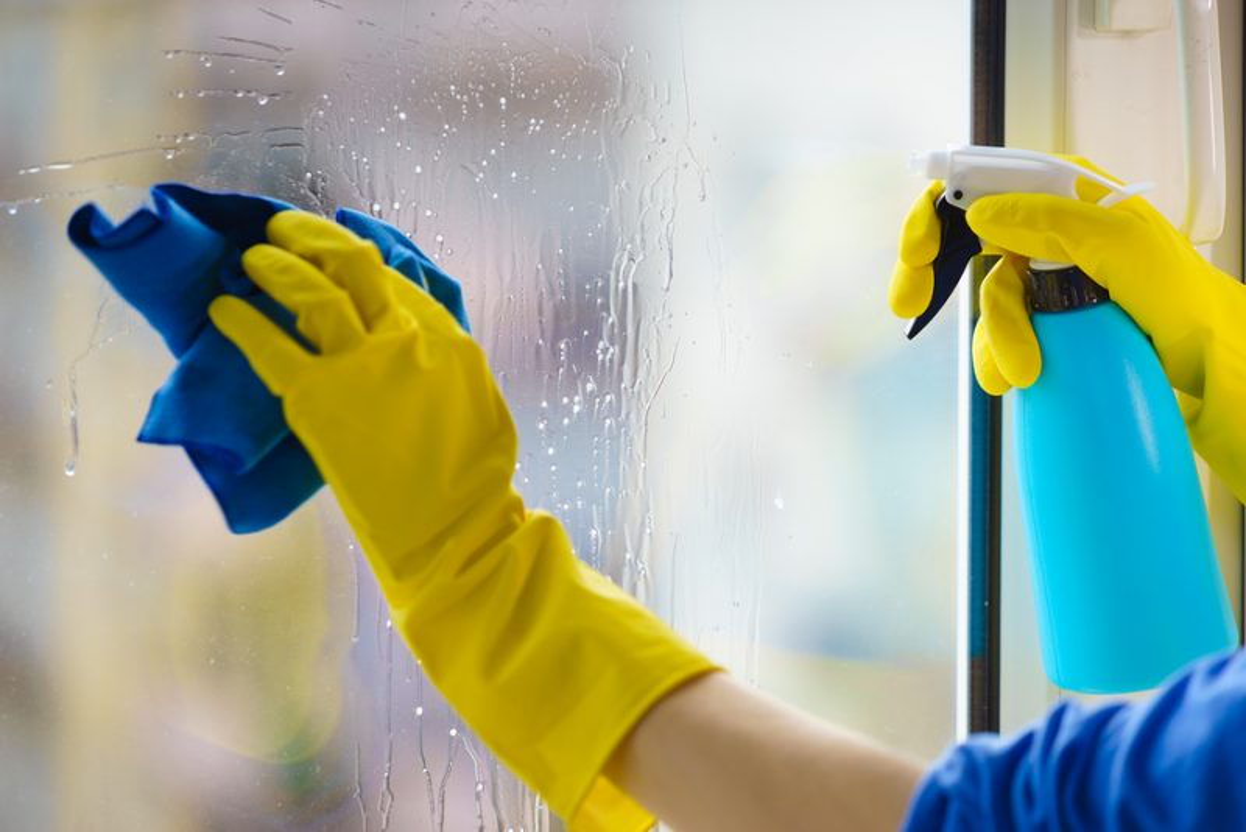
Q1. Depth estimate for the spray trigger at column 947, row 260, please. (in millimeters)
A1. Roughly 870mm.

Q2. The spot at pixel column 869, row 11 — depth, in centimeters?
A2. Roughly 96cm.

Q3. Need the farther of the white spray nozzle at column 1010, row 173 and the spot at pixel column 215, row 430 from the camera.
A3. The white spray nozzle at column 1010, row 173.

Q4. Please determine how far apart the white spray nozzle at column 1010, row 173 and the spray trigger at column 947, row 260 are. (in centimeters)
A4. Roughly 5cm.

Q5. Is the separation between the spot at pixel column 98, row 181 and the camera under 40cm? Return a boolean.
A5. False

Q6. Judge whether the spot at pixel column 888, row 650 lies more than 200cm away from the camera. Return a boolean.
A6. False

